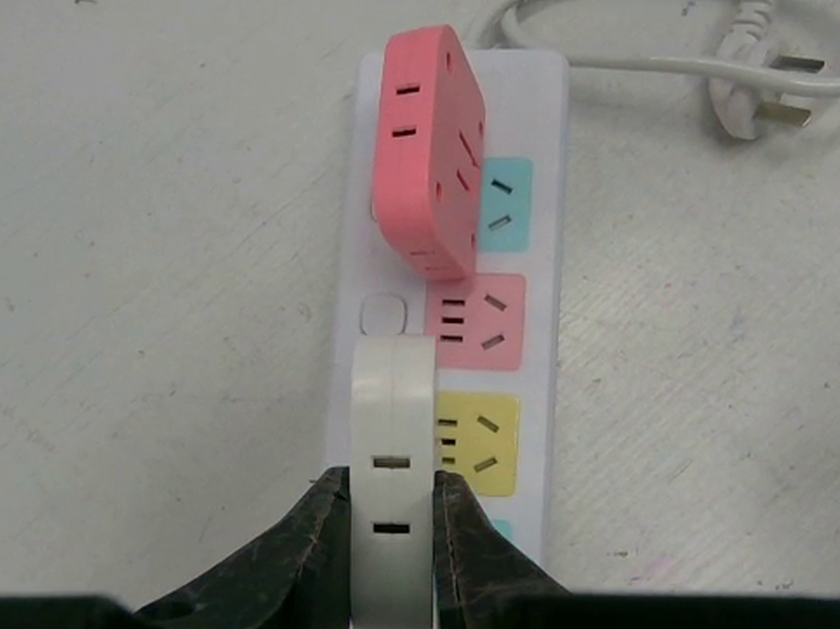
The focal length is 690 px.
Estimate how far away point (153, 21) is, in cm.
29.6
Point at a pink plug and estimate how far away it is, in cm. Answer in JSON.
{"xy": [428, 157], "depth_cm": 18.2}
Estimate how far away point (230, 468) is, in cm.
26.8
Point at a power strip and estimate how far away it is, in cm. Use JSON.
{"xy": [494, 331], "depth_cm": 23.3}
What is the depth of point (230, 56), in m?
0.290
